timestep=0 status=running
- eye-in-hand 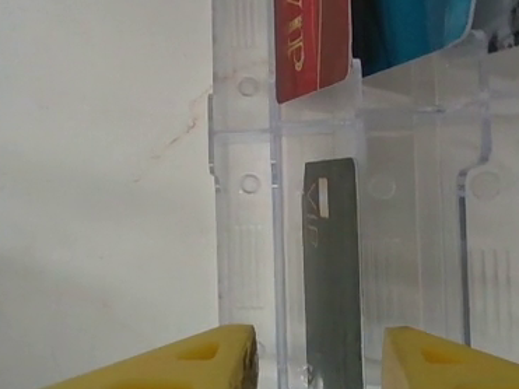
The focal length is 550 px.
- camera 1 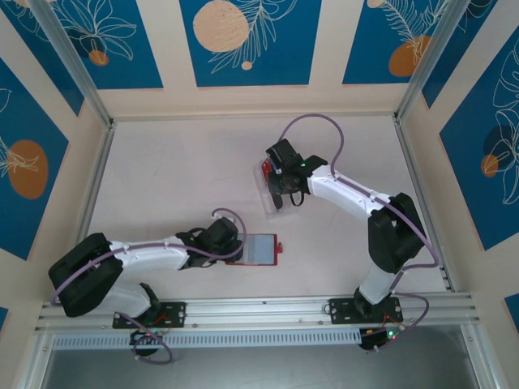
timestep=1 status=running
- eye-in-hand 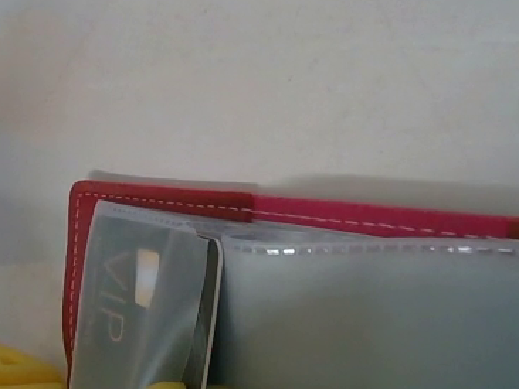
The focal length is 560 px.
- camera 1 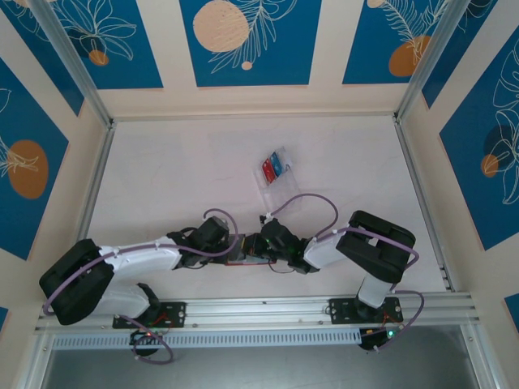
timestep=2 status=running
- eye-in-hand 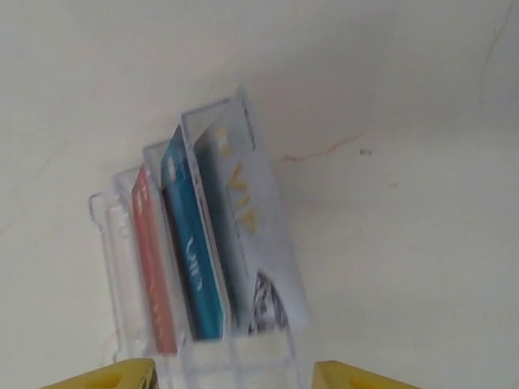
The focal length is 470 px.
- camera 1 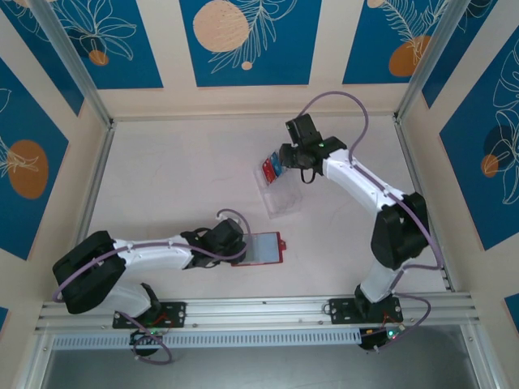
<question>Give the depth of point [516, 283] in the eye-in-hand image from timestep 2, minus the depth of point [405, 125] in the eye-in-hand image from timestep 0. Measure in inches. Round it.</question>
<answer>2</answer>
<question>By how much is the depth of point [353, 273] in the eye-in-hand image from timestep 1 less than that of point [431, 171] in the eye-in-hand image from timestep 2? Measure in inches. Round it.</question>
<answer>7</answer>
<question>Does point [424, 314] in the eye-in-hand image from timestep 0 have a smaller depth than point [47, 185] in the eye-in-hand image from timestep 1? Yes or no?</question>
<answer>No.</answer>
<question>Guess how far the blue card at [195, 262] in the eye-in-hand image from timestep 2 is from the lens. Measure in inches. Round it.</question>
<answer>7</answer>
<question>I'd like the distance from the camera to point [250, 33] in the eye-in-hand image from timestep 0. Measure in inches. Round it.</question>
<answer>8</answer>
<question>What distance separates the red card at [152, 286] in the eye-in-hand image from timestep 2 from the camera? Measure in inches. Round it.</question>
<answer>9</answer>
